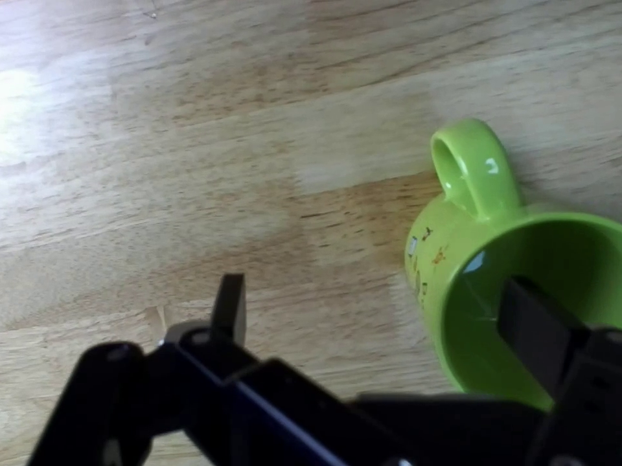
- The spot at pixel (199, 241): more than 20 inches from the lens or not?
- no
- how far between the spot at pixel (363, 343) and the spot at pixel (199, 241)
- That's roughly 11.6 centimeters.
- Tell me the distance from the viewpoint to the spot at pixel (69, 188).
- 27.5 centimeters.
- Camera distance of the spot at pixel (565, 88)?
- About 24.7 centimeters.
